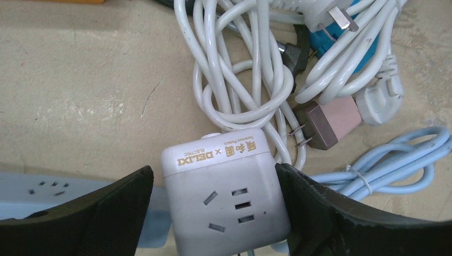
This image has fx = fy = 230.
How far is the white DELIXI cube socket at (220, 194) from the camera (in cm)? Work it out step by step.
True size: about 5.3 cm
Edge pixels: (170, 206), (278, 181)
Size in the image = sqrt((278 - 170)^2 + (206 - 181)^2) = 111 px
Depth = focal length * true size / size in the image = 230 * 5.3 / 111 = 11.0 cm
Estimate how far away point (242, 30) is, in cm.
17.2
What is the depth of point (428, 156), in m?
0.176
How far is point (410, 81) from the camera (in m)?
0.229
